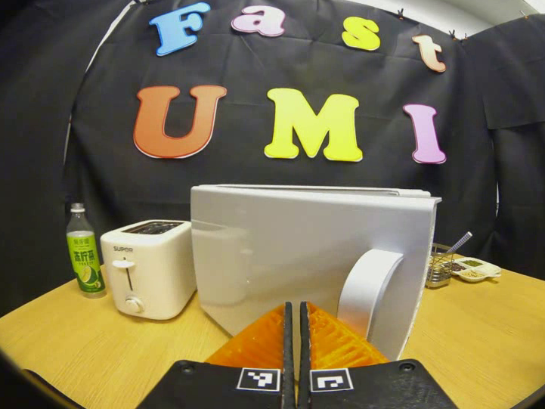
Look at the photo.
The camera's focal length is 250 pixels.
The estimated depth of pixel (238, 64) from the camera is 713 mm.
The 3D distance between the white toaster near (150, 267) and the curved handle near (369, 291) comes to 312 mm.
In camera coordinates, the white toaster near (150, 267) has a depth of 314 mm.
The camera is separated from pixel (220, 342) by 280 mm.
